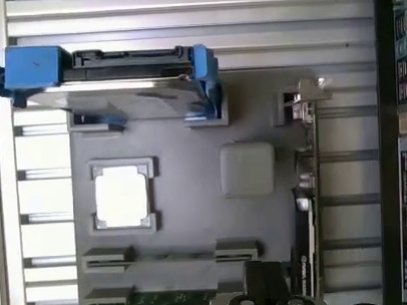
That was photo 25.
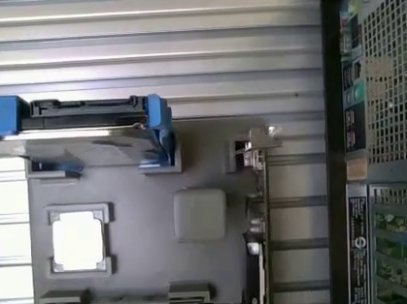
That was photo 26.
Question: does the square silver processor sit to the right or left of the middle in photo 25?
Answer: Left.

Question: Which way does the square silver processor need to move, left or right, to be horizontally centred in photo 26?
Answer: Right.

